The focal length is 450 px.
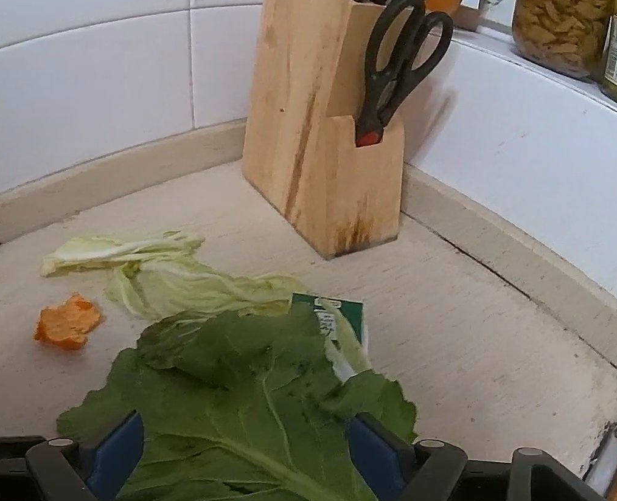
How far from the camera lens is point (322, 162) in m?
0.320

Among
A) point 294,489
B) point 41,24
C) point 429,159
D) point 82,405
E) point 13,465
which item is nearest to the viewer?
point 13,465

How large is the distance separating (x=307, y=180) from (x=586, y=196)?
0.702 feet

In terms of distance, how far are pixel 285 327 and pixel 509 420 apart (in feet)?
0.509

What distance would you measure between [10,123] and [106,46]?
105 millimetres

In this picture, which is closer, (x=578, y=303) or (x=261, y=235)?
(x=578, y=303)

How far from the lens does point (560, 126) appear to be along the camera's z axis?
0.294 meters

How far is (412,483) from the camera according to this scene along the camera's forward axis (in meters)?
0.073

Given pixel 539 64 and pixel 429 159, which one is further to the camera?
pixel 429 159

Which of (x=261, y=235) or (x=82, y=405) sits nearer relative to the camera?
(x=82, y=405)

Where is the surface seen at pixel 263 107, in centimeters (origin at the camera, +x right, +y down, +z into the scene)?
(-3.5, -12.2, 37.3)

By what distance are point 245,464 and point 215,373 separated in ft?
0.211

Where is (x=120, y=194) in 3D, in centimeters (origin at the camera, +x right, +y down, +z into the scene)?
(-17.6, -5.7, 40.6)

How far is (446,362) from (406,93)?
182 mm

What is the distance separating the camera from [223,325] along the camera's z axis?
0.218 metres

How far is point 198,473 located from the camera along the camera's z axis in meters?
0.156

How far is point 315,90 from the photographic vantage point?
0.984ft

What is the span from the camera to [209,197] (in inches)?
16.32

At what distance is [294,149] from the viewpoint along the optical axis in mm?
348

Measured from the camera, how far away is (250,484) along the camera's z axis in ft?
0.481

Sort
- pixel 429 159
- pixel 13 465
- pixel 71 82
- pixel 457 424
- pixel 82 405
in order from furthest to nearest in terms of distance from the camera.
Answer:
pixel 429 159 > pixel 71 82 > pixel 457 424 > pixel 82 405 > pixel 13 465

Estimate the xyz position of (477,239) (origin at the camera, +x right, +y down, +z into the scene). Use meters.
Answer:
(0.143, -0.012, 0.368)

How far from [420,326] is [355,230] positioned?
0.093 metres
